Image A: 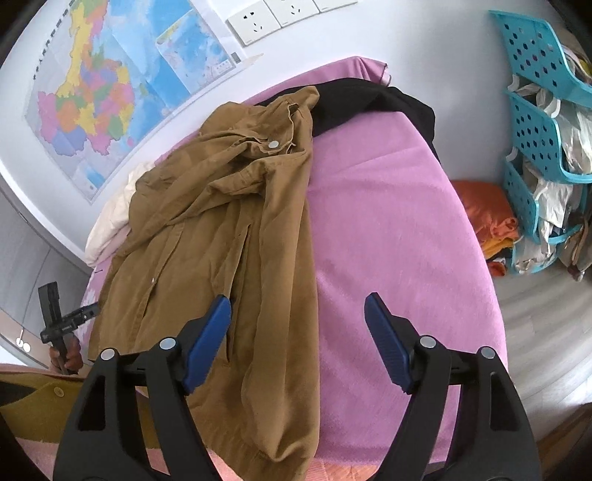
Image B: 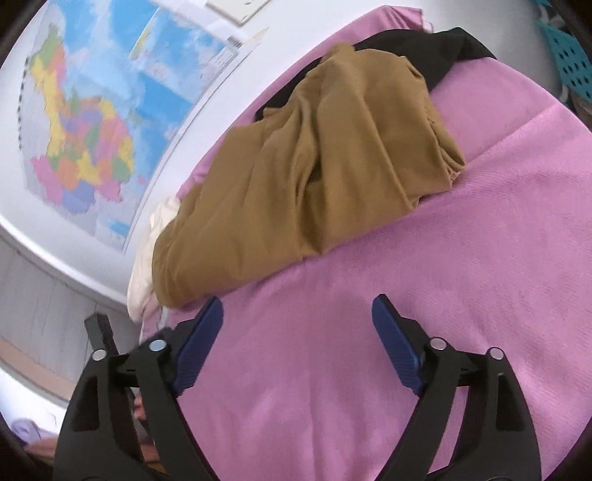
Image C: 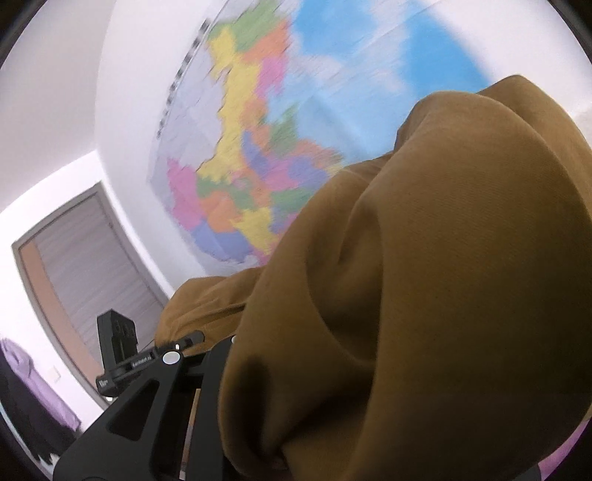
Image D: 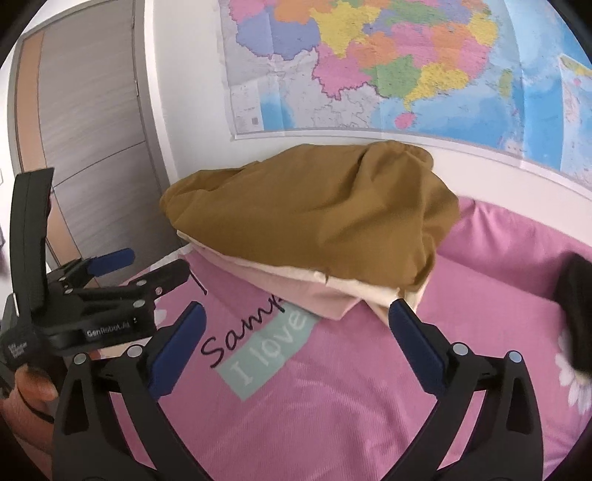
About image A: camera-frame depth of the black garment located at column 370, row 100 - 0.26 meters
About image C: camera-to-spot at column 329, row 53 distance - 0.23 meters
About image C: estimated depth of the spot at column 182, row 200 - 0.63 meters
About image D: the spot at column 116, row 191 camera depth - 0.93 meters
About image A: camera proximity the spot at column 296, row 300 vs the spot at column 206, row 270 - the spot at column 296, row 300
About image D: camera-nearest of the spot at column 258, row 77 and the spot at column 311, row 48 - the spot at column 311, row 48
